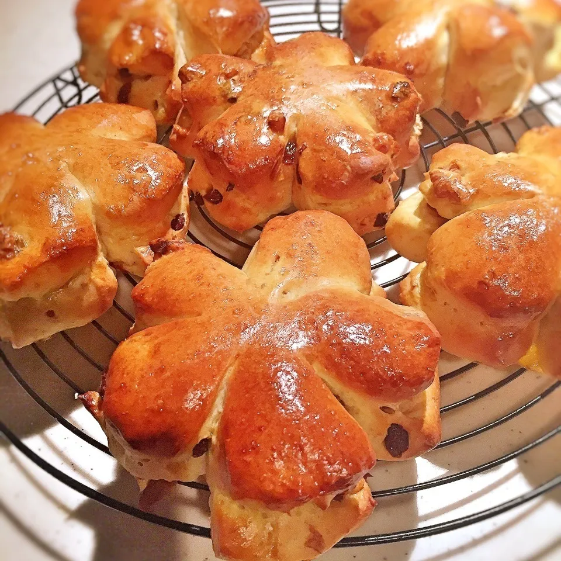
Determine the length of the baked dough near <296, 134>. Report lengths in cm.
10.3cm

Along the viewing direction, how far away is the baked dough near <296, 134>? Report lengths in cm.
31.8cm

